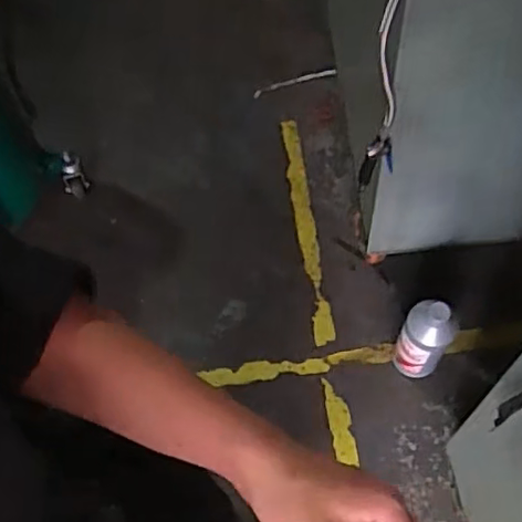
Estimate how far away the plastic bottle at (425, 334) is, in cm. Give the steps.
Opposite edges: (442, 301), (404, 377)
Real size ≈ 17.2 cm
Size in the image = sqrt((442 - 404)^2 + (377 - 301)^2) = 85 px
Focal length ≈ 670 px
Depth = focal length * real size / size in the image = 670 * 17.2 / 85 = 135.6 cm
